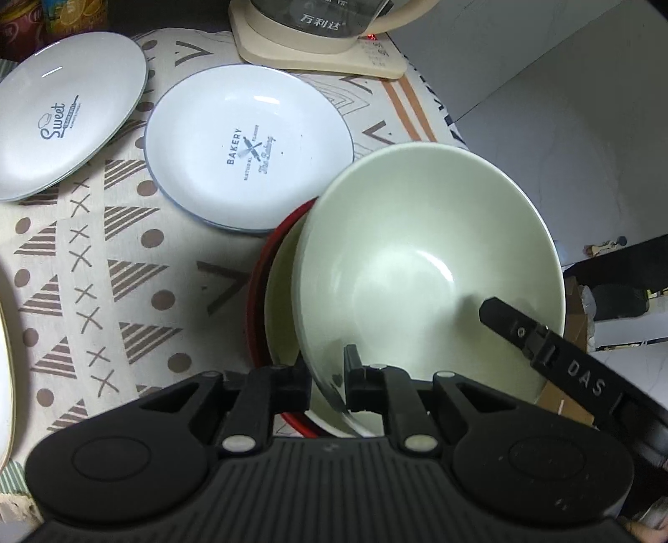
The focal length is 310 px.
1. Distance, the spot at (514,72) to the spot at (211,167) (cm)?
Estimated: 89 centimeters.
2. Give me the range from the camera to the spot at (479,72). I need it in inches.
25 inches from the camera.
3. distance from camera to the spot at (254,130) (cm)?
25 centimeters or so.
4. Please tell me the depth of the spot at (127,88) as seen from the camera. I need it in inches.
7 inches or so.
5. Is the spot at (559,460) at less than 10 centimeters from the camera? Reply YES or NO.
YES.
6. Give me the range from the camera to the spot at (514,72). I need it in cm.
It's roughly 63 centimeters from the lens.
